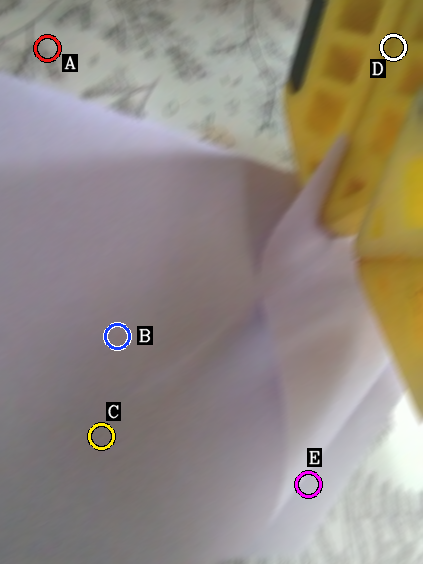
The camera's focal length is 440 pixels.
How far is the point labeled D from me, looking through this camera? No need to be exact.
92 mm
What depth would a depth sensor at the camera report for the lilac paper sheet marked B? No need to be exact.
87 mm
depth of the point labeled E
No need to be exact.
85 mm
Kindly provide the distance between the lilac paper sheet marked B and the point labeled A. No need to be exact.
92 mm
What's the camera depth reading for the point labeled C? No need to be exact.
76 mm
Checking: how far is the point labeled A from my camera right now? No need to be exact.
124 mm
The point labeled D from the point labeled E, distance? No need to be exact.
93 mm
